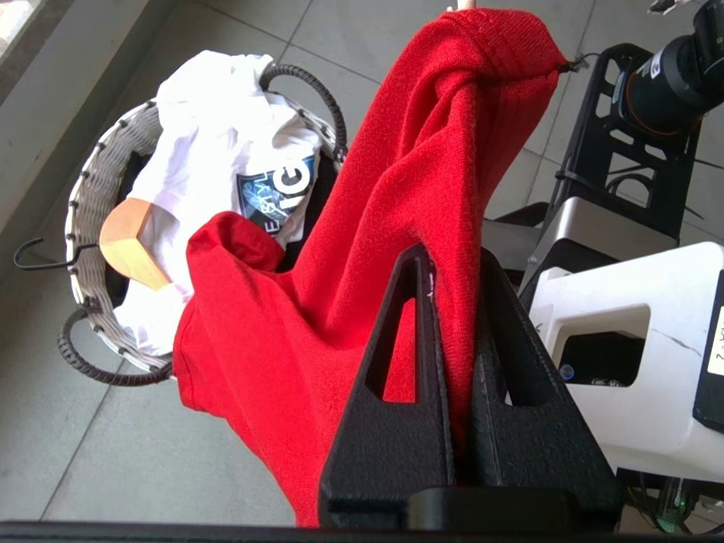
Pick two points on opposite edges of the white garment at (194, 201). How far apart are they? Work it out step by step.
Physical size ≈ 21.3 cm
Endpoints: (132, 188), (302, 226)
Size in the image = sqrt((302 - 132)^2 + (226 - 188)^2) = 174 px
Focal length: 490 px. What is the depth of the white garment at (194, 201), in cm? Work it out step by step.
Depth = focal length * physical size / size in the image = 490 * 21.3 / 174 = 60.0 cm
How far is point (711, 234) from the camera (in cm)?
119.2
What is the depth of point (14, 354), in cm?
85.9
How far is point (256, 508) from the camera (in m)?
0.877
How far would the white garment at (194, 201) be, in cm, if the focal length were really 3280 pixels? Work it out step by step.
Depth = focal length * physical size / size in the image = 3280 * 21.3 / 174 = 401.5 cm
